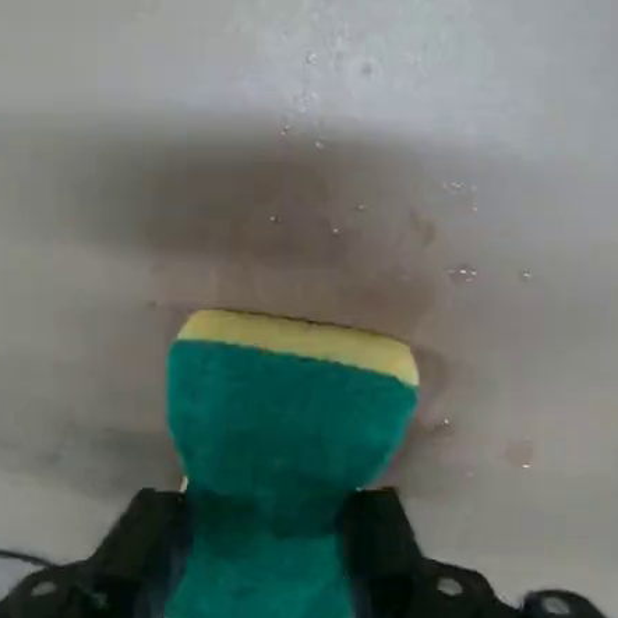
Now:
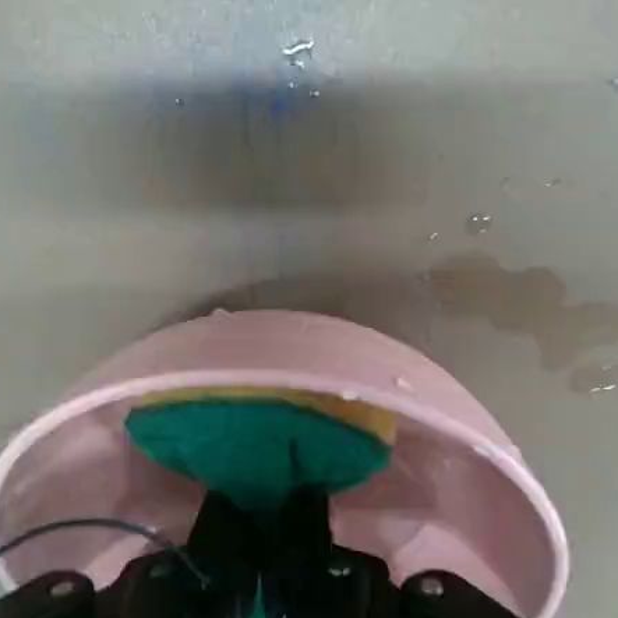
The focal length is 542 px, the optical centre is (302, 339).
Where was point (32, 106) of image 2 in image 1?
out of view
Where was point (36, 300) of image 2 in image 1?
out of view
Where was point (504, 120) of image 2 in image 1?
out of view
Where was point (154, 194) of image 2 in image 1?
out of view
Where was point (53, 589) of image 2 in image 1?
on the gripper
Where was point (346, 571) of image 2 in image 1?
on the gripper
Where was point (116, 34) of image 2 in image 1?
out of view
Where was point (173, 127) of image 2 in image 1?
out of view
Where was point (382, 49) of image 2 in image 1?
out of view
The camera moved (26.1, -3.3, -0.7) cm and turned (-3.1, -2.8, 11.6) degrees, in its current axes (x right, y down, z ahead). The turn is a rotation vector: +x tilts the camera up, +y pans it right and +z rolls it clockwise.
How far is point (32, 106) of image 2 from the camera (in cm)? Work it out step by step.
Same point in image 1: out of view, so can't triangulate
Depth: about 13.9 cm
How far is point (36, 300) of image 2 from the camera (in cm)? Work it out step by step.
Same point in image 1: out of view, so can't triangulate
Depth: about 16.1 cm
